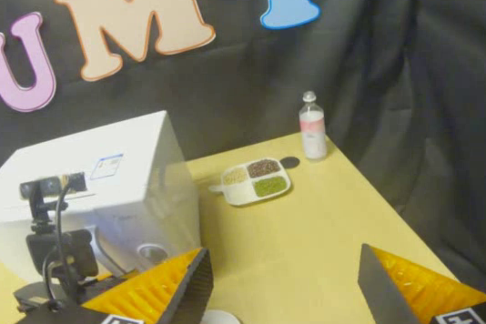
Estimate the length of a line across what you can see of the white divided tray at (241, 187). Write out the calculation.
Real size ≈ 17.6 cm
Edge pixels: (217, 191), (286, 172)
Size in the image = √((286 − 217)² + (191 − 172)²) = 72 px
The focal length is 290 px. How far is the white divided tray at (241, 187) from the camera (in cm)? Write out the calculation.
Depth = focal length × real size / size in the image = 290 × 17.6 / 72 = 70.9 cm
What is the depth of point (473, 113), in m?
0.681
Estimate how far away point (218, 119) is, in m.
0.792
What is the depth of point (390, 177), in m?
1.034
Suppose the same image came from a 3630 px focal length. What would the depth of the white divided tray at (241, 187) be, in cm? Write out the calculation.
Depth = focal length × real size / size in the image = 3630 × 17.6 / 72 = 887.3 cm
